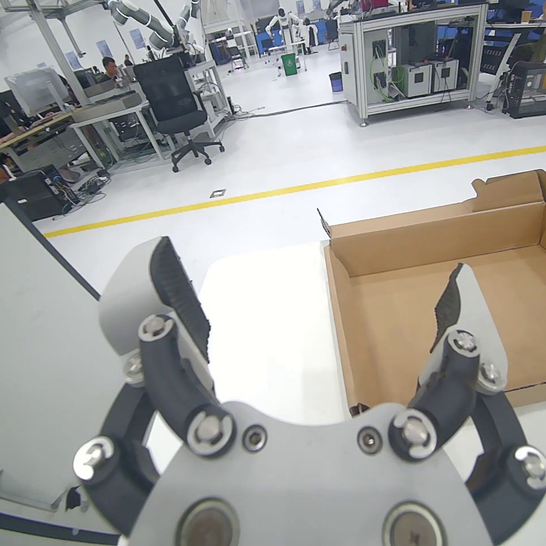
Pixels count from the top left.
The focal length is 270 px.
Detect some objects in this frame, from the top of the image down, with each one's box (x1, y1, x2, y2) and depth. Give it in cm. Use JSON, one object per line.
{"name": "metal frame workbench", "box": [339, 3, 488, 126], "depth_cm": 224.8}
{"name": "green trash bin", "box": [282, 53, 297, 76], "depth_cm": 521.9}
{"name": "black office chair", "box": [134, 56, 225, 172], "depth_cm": 275.5}
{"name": "black computer monitor", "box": [74, 69, 96, 89], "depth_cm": 343.6}
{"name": "blue bin", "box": [329, 72, 343, 93], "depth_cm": 394.9}
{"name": "black computer tower", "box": [4, 166, 72, 221], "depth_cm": 263.8}

